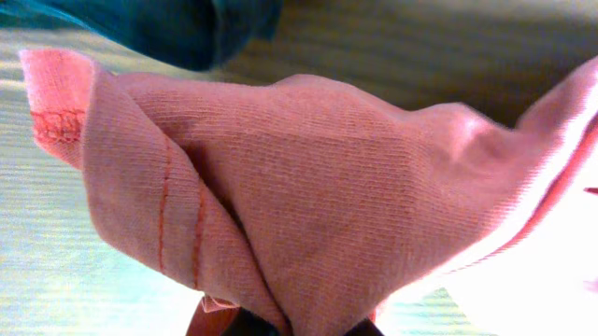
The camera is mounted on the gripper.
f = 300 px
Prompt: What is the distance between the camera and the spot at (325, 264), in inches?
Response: 3.1

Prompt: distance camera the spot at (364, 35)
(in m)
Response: 0.187

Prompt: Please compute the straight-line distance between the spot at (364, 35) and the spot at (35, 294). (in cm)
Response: 26.6

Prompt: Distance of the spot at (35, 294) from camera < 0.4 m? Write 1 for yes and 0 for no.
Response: 1

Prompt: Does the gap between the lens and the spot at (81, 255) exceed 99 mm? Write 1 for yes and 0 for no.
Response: 1

